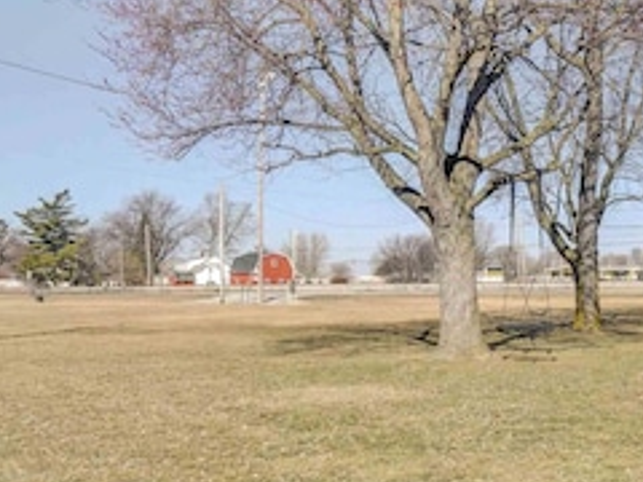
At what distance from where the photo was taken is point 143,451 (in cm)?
780

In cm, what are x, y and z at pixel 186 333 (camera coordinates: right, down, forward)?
(-345, 249, 2557)

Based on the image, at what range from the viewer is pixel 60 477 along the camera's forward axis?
6.88 meters

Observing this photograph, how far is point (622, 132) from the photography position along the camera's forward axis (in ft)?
76.6

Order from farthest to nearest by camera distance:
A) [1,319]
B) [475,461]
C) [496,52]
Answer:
[1,319] > [496,52] > [475,461]

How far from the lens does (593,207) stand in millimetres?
23187

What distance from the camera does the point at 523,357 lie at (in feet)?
50.9

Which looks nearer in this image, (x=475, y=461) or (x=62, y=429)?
(x=475, y=461)

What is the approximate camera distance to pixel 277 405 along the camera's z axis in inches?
407

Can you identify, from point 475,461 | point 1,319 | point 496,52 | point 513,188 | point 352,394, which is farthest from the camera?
point 1,319

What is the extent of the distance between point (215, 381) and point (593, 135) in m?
11.5

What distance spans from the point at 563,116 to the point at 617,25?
7.66ft

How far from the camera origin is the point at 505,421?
8.58 m

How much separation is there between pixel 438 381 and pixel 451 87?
15.6 ft

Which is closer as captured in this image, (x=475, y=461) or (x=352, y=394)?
(x=475, y=461)

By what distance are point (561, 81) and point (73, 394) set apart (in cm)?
1062

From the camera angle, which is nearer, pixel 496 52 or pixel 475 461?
pixel 475 461

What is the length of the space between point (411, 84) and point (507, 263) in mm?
16971

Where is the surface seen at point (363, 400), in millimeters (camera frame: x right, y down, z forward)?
(495, 1820, 10544)

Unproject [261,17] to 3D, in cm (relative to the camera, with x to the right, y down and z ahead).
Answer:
(-83, -340, 1484)

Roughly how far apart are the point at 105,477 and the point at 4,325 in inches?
961

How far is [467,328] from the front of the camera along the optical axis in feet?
50.0

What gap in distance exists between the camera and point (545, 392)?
10.7 m
